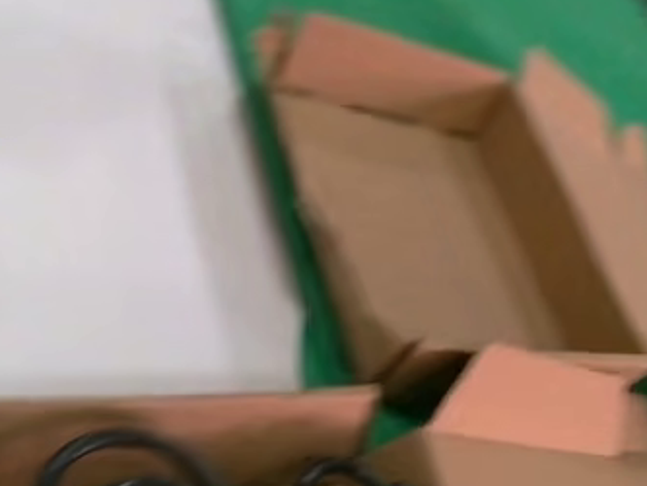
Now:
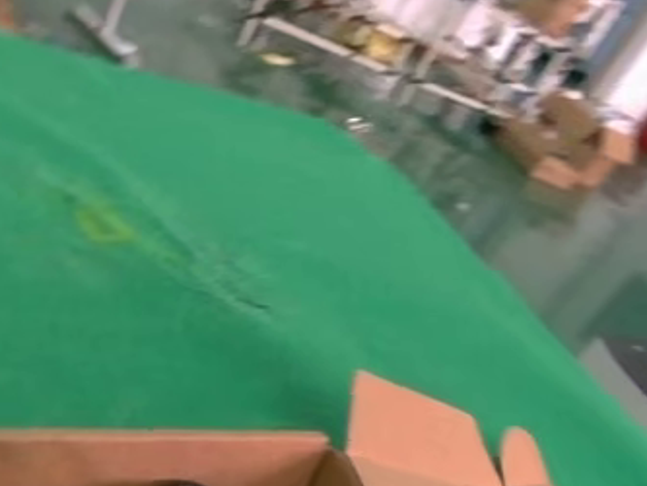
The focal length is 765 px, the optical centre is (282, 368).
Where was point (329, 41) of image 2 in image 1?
out of view
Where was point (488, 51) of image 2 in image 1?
out of view
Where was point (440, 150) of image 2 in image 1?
out of view
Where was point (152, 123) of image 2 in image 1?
out of view
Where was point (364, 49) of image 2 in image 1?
out of view
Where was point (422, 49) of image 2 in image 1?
out of view
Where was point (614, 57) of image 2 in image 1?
out of view
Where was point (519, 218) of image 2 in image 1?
out of view
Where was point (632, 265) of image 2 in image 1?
out of view
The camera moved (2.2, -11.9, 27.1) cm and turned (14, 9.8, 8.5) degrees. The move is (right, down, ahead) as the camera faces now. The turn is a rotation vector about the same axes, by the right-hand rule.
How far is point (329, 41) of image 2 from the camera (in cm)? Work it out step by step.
Match in image 1: out of view, so can't triangulate
Depth by eye ≈ 396.5 cm
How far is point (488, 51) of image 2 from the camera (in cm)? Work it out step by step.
Match in image 1: out of view, so can't triangulate
Depth by eye ≈ 461.7 cm
